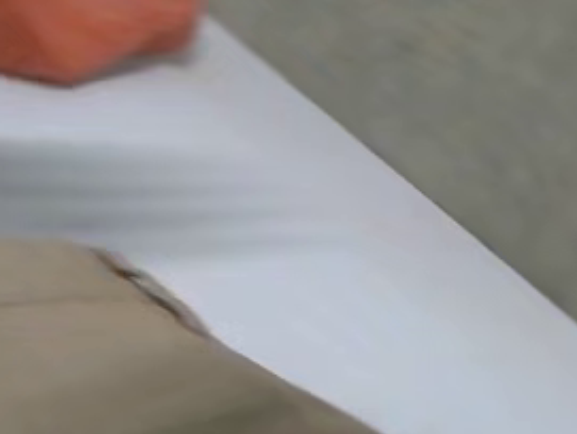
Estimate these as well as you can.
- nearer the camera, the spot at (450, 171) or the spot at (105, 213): The spot at (105, 213).
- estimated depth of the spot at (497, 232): 72.0 centimeters.
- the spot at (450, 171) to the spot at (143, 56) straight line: 28.5 centimeters.
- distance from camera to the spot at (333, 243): 56.6 centimeters.
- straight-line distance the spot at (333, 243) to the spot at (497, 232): 21.5 centimeters.
